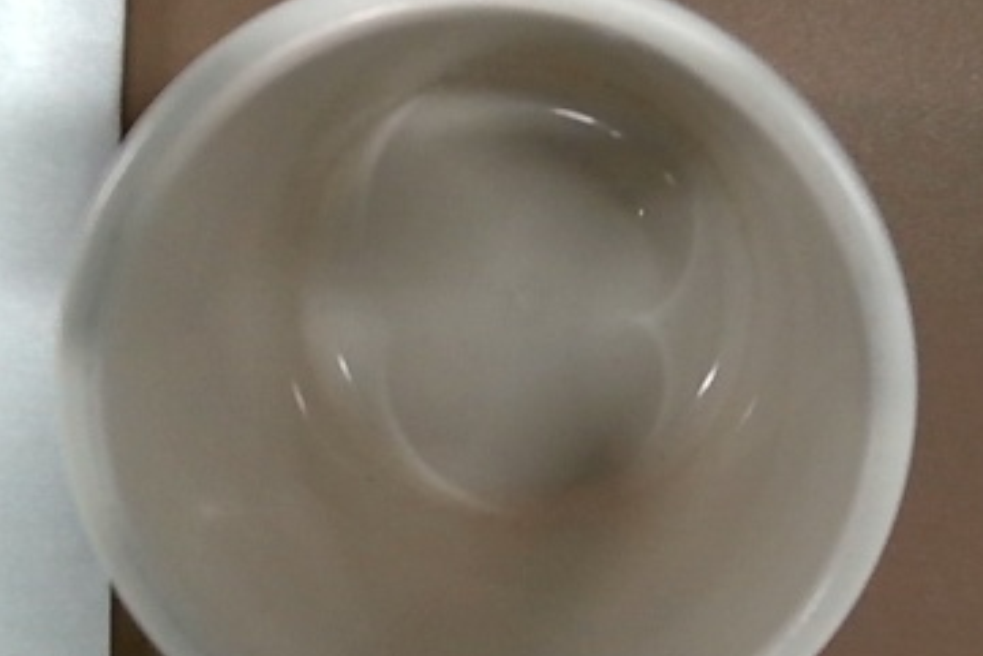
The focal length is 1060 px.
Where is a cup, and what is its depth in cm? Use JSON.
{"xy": [488, 347], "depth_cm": 20.0}
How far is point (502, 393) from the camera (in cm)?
20.2
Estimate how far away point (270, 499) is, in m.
0.168
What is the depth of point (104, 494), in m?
0.134
